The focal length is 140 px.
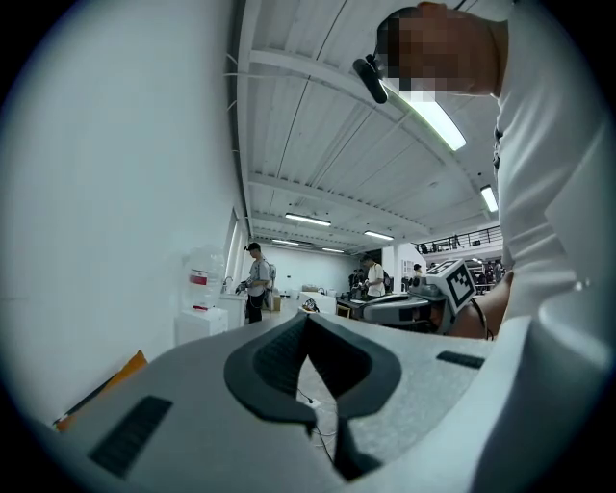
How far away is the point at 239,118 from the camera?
1.21m

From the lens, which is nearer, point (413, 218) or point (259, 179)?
point (259, 179)

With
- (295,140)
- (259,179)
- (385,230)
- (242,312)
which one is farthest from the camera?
(385,230)

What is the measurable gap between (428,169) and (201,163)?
3.02m

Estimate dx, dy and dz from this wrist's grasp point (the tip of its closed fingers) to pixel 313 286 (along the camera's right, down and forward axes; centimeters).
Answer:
(24.3, 163.1, 498.5)

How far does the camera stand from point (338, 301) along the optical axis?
2.92 meters

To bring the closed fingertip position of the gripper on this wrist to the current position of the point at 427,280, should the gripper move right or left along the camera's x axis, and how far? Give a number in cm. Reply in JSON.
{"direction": "right", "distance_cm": 20.2}

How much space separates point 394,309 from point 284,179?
9.198 feet

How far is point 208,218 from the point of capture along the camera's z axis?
145.4 cm

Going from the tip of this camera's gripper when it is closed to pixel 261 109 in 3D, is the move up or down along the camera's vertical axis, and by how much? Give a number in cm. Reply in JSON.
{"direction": "up", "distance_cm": 153.5}

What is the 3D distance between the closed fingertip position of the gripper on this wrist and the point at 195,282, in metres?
1.19

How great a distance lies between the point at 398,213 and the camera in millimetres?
3374

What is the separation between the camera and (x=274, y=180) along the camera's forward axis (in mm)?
2566

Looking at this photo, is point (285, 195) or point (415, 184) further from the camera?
point (285, 195)

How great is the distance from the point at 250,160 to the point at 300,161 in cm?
83.7

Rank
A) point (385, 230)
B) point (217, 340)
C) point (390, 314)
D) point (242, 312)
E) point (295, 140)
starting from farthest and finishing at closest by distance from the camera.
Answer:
point (385, 230) → point (242, 312) → point (295, 140) → point (390, 314) → point (217, 340)

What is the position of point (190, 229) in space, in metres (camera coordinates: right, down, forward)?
(-1.011, -0.092, 1.055)

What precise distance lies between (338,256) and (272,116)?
16.016 feet

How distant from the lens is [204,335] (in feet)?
2.63

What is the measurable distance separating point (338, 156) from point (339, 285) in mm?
4551

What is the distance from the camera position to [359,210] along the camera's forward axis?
10.311 feet

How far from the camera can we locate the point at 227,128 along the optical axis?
131.3 cm

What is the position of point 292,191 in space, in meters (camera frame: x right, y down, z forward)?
(-0.271, -0.937, 2.657)

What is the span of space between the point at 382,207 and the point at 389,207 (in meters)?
0.17

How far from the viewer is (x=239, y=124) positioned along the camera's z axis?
128.4 centimetres

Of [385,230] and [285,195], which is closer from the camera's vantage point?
[285,195]

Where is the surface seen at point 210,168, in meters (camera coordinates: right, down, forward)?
(-0.972, -0.732, 1.213)
